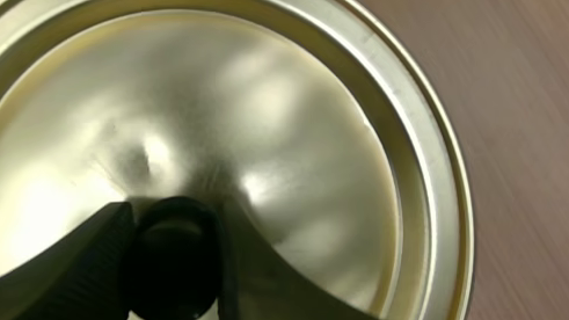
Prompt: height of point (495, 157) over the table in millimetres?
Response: 0 mm

